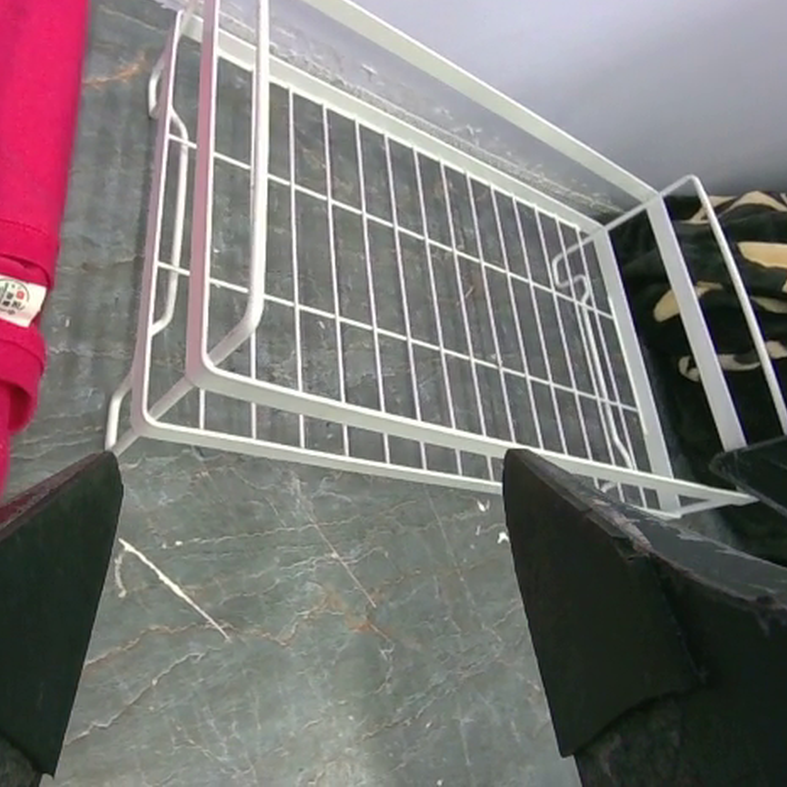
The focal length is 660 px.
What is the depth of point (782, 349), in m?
0.54
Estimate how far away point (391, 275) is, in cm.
47.8
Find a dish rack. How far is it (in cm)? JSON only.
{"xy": [381, 308], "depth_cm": 45.7}
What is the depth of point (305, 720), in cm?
30.9
